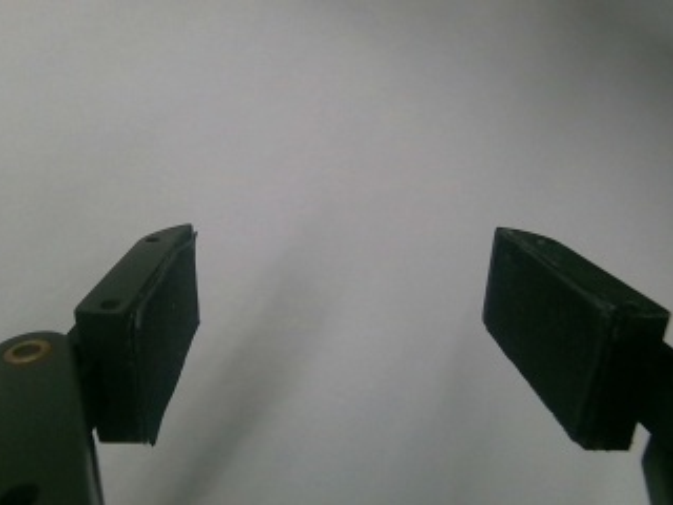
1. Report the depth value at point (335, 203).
0.185 m
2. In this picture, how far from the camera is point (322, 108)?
0.206 m
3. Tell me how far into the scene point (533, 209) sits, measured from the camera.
0.209 m
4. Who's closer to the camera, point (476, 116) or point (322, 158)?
point (322, 158)
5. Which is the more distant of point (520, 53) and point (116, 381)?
point (520, 53)
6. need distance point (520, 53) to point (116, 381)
0.263 m
